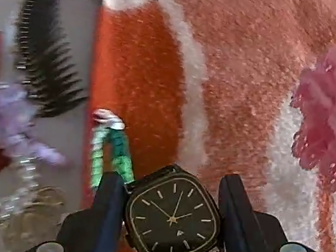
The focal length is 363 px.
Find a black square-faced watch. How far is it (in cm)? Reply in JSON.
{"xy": [174, 220], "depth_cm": 10.8}
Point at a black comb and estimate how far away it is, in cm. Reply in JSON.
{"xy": [47, 53], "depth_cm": 24.2}
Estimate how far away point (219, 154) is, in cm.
26.1
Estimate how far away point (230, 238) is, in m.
0.10
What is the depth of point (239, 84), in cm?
30.8
